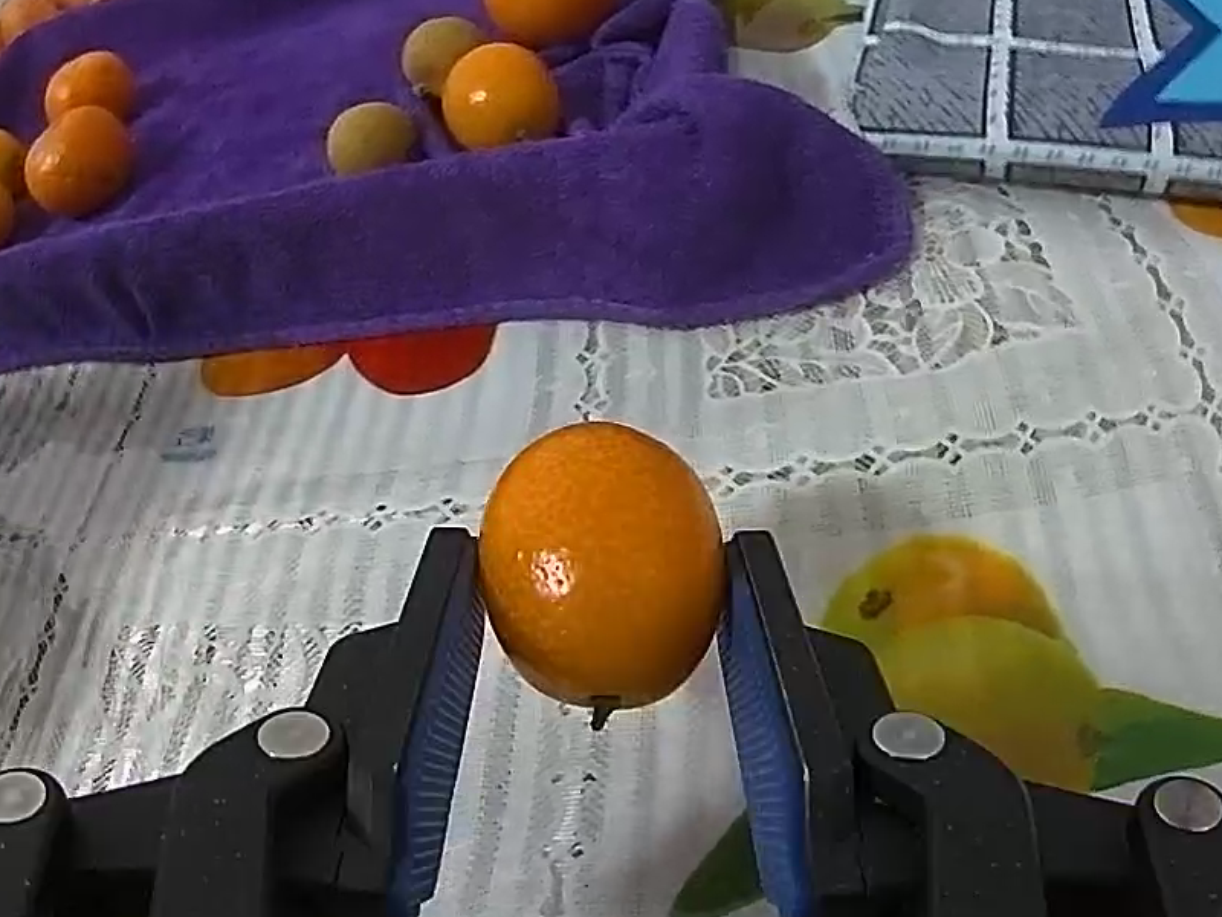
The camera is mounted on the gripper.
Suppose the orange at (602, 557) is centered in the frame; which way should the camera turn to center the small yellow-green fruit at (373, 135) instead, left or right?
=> left
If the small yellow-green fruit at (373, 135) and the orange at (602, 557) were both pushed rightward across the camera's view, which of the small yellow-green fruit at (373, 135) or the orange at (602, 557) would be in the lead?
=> the orange
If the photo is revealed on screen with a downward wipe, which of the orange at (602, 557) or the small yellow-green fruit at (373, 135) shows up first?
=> the small yellow-green fruit
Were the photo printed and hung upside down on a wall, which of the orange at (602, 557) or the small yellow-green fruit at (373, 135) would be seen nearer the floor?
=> the small yellow-green fruit
